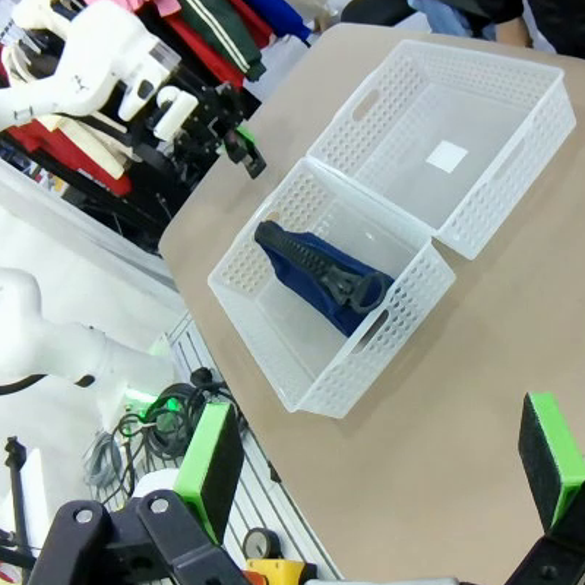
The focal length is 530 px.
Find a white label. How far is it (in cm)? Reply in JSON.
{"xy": [448, 154], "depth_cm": 63.4}
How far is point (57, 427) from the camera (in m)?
1.908
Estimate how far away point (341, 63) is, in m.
0.937
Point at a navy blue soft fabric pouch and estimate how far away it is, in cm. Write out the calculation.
Position in the image: (310, 265)
Edges: (301, 297), (331, 244)
Span in pixels = sqrt((331 - 301)**2 + (297 - 244)**2) = 61 px
Actual span ~ 7.4 cm
Depth = focal length * actual span / span in pixels = 530 * 7.4 / 61 = 64.3 cm
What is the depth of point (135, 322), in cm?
206.4
